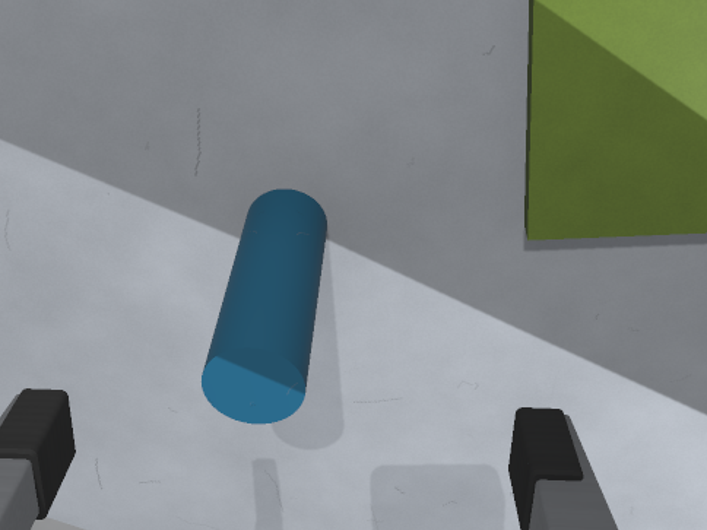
planar end effector move to the tile at (688, 88) (inches; count right and down as positive)	+4.1, -0.7
forward reach from the jaw tips to the cylinder (inches)	3.4
end-effector offset to the spot at (398, 513) (inches; count right and down and forward as positive)	+1.1, +7.3, +6.7
forward fingertip travel left to the tile at (688, 88) (inches)	5.1
